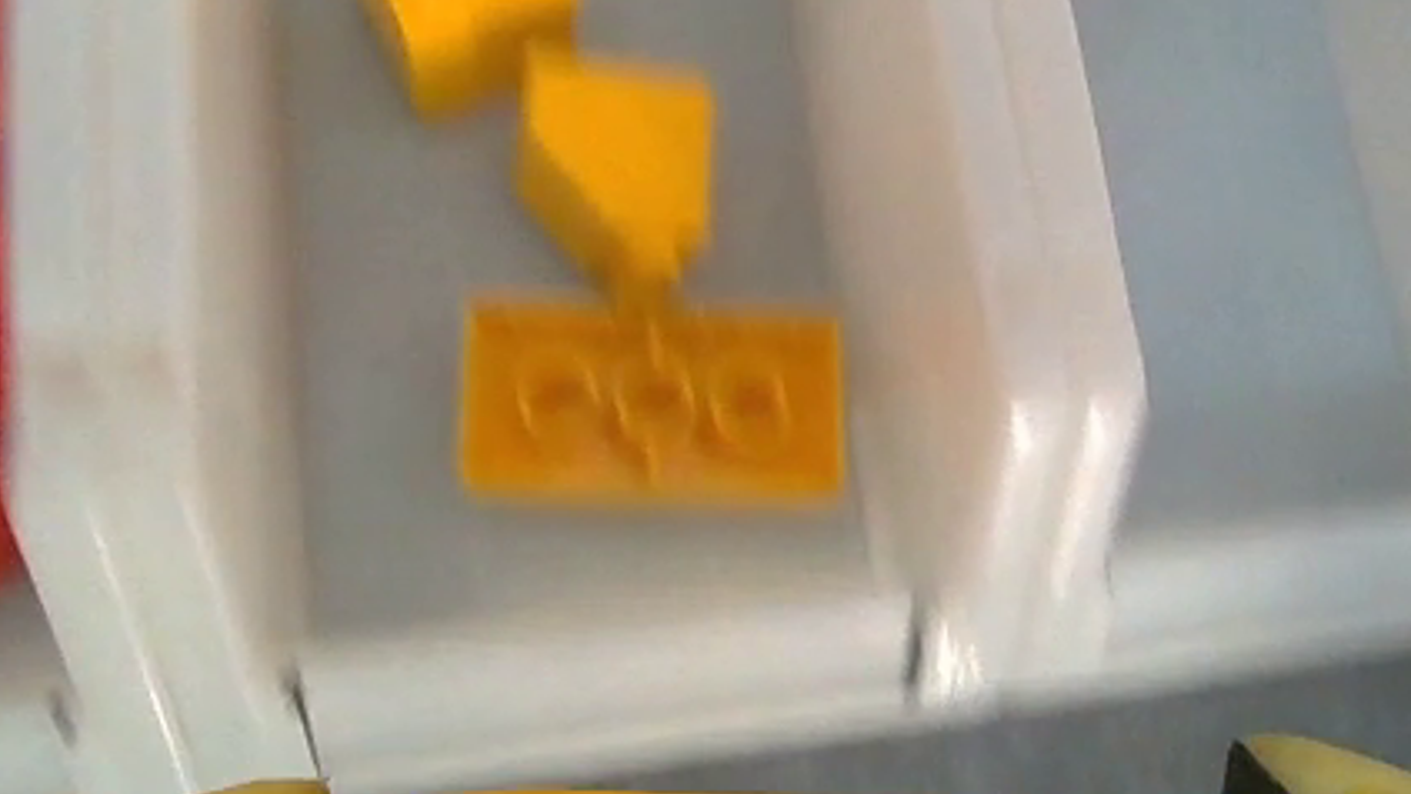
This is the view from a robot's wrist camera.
Operator: If the yellow brick near x=618, y=135 marks the destination, how far should the yellow lego near x=595, y=405 travel left/right, up/down and forward/back as the camera sees it?
Robot: 4 mm to the right / 46 mm up / 3 mm forward
Operator: In this gripper camera view, is the yellow lego near x=595, y=405 too wide to fit between fingers that open to 20 mm? Yes or no?
Robot: yes
